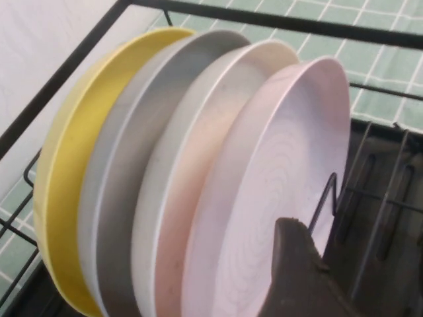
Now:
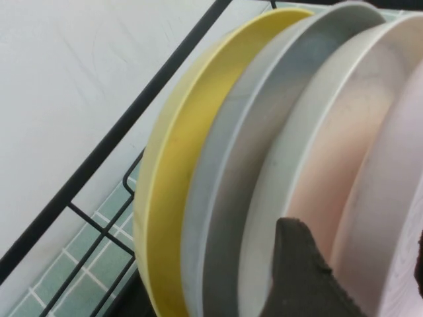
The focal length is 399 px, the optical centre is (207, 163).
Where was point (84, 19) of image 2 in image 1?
out of view
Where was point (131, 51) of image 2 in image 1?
[29, 47]
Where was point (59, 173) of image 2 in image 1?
out of view
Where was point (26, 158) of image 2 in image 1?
out of view
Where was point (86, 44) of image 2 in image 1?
out of view
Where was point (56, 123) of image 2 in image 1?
out of view
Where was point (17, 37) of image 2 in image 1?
out of view
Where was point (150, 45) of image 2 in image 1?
[49, 41]
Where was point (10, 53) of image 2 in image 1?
out of view
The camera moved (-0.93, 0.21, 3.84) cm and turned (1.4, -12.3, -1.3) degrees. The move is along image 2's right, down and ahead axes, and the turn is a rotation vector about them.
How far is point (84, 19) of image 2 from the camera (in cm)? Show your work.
In image 1: out of view, so can't triangulate
Depth by eye ≈ 36.2 cm
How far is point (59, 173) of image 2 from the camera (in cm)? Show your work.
In image 1: out of view, so can't triangulate
Depth by eye ≈ 39.8 cm
